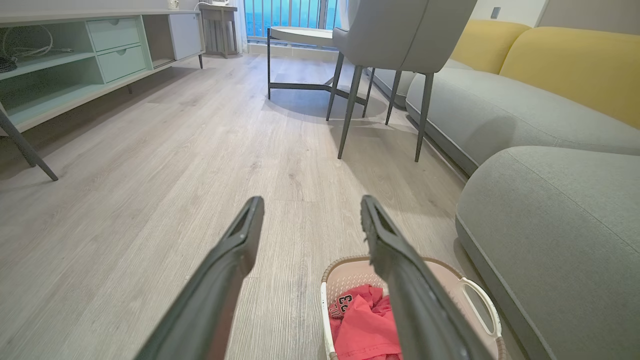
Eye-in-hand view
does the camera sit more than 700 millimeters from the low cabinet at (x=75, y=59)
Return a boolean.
true
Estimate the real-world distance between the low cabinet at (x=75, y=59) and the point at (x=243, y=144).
845 millimeters
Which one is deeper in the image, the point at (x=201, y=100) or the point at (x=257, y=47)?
the point at (x=257, y=47)
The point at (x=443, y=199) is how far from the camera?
949 millimeters
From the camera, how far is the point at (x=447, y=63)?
1764 millimeters
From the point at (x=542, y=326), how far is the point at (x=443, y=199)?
566 millimeters
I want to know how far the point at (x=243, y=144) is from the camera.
1177 millimeters
